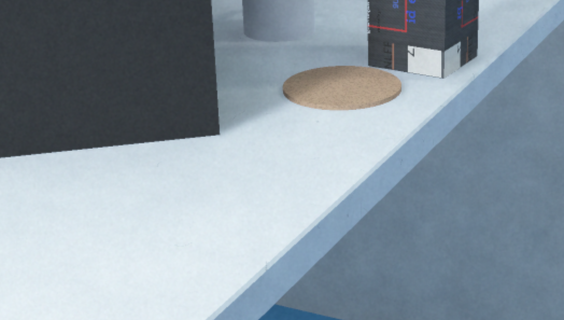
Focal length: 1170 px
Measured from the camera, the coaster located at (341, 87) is 0.937 m away.
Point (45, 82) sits 0.824 m from the camera.
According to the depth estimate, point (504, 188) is 1.601 m from the camera.
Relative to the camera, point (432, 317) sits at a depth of 1.737 m.
